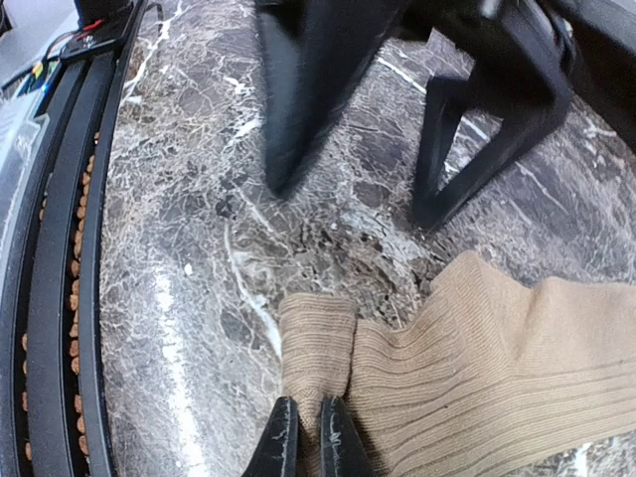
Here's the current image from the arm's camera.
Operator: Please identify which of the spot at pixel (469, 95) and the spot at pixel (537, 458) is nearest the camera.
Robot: The spot at pixel (537, 458).
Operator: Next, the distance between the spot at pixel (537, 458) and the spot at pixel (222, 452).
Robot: 11.5 centimeters.
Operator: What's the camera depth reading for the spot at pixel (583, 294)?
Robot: 12.4 centimeters.
